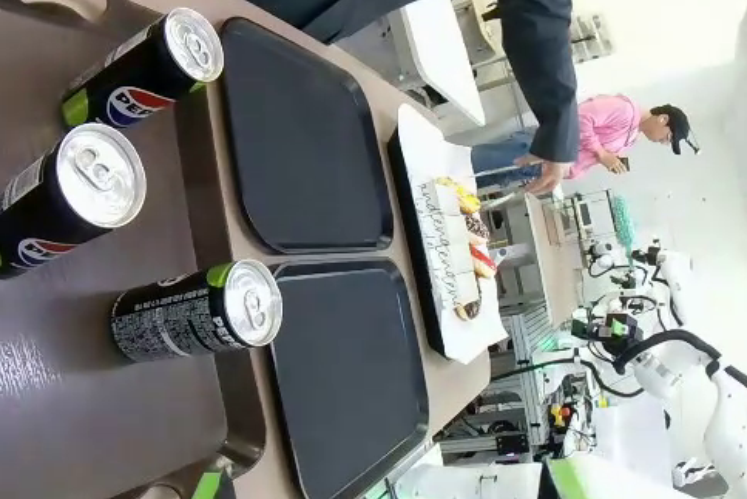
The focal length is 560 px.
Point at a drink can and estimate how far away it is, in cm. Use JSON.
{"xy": [226, 306], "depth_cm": 29.8}
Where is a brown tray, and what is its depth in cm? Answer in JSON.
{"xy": [36, 430], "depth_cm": 29.1}
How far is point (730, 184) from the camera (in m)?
3.557
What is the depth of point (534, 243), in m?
2.321
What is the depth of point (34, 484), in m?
0.283
